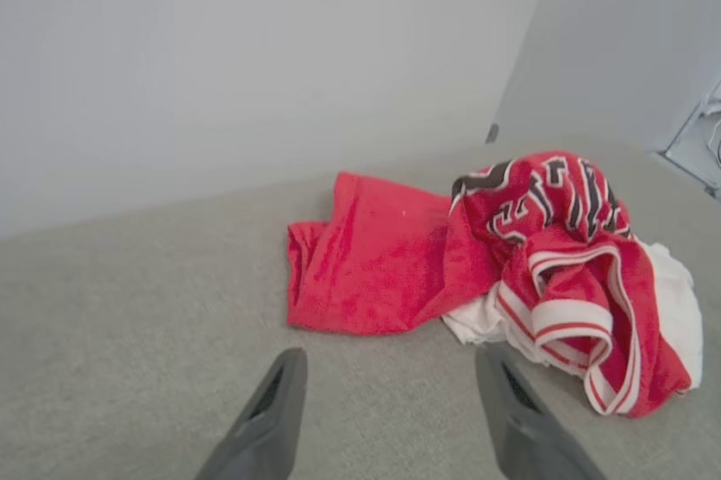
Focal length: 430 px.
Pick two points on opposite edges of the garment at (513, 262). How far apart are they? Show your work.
Actual size ≈ 28.9 cm
Edge pixels: (333, 210), (700, 316)
Apparent size = sqrt((700 - 333)^2 + (316 - 210)^2) = 382 px
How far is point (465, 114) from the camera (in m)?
0.642
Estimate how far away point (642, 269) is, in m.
0.281
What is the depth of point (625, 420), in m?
0.269
